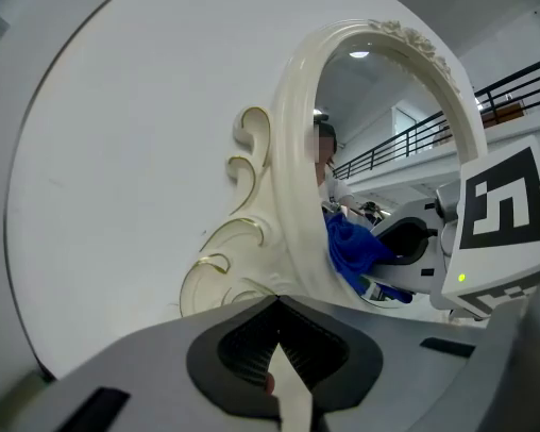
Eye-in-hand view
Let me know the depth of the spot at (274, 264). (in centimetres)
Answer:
17.7 centimetres
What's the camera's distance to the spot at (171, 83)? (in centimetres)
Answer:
15.3 centimetres
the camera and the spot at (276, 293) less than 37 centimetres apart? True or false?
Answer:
true
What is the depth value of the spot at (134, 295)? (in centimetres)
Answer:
16.2 centimetres
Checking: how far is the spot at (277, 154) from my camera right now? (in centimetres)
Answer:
16.6 centimetres
